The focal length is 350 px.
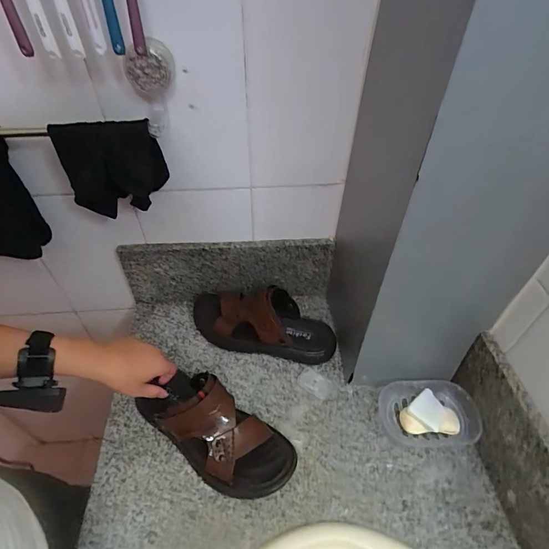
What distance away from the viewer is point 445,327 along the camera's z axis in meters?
0.598

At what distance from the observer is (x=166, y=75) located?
1.412 feet

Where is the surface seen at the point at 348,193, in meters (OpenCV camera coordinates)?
(0.130, -0.143, 0.621)

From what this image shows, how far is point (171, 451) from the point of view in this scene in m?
0.547

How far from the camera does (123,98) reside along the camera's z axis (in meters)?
0.473

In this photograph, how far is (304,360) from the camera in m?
0.659

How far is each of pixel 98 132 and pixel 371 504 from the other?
0.634m

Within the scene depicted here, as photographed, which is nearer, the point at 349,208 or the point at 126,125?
the point at 126,125

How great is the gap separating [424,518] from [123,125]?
0.675 meters

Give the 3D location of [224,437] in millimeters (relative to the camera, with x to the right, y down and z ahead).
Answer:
(-72, 233, 505)

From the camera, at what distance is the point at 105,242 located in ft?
2.107

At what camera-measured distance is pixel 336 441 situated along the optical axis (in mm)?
571

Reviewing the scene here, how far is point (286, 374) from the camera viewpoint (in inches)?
25.48

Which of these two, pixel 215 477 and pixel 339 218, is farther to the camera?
pixel 339 218

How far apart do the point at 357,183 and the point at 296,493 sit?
487mm

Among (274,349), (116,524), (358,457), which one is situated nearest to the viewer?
(116,524)

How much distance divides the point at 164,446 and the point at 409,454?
1.259 feet

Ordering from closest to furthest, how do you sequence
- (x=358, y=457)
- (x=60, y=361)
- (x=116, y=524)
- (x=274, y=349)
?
(x=60, y=361)
(x=116, y=524)
(x=358, y=457)
(x=274, y=349)

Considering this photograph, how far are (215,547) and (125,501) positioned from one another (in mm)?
143

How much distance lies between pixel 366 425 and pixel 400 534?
0.150m

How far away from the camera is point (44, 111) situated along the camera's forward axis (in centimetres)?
47.9

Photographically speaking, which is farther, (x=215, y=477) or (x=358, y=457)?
(x=358, y=457)

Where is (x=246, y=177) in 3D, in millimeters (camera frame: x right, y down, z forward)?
(-47, -162, 589)
